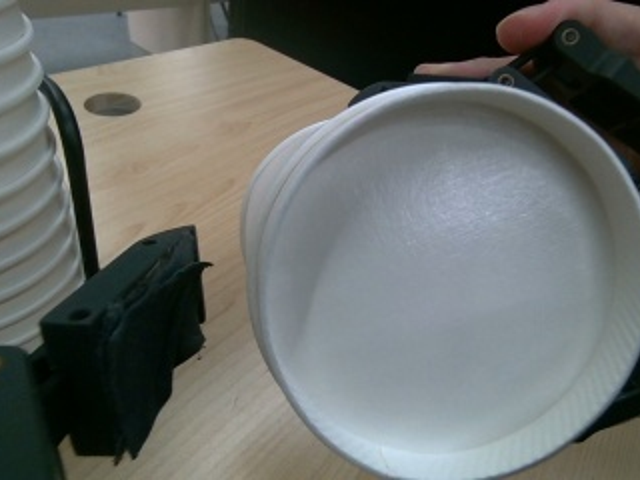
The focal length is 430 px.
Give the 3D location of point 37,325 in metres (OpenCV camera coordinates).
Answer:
(-0.118, 0.036, 0.187)

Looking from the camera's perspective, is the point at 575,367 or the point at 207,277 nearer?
the point at 575,367

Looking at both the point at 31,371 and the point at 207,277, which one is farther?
the point at 207,277

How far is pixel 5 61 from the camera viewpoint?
134mm

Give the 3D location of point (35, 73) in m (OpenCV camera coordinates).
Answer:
(-0.096, -0.057, 0.151)

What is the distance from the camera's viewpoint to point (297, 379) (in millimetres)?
72

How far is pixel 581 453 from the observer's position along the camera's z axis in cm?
22.0

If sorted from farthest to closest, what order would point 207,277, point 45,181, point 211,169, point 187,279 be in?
point 211,169
point 207,277
point 45,181
point 187,279

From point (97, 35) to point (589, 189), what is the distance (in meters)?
2.661

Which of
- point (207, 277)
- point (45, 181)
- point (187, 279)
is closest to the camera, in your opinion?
point (187, 279)

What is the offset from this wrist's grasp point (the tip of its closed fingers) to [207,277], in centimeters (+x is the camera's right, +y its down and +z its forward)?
(-8.8, 1.7, 16.7)

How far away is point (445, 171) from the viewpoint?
0.072m

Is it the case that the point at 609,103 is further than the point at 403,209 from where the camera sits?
Yes

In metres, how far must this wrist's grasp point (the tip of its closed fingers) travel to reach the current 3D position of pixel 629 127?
0.085

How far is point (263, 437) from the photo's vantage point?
20.9cm

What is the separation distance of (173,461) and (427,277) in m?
0.175

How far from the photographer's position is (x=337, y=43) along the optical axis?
1267mm

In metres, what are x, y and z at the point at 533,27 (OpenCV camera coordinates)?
(0.065, -0.065, 0.127)

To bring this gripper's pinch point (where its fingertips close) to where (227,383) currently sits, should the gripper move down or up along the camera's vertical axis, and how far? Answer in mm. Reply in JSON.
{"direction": "down", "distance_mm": 68}

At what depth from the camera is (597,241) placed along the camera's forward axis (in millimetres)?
74

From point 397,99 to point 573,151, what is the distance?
0.103ft

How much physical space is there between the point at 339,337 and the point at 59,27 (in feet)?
8.964

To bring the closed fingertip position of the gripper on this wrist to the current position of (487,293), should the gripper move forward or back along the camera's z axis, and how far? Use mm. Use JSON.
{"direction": "back", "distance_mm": 37}

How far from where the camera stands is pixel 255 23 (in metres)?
1.441

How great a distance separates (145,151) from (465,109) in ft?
1.159

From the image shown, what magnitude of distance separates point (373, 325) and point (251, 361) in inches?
7.00

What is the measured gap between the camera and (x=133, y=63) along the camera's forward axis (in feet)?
1.644
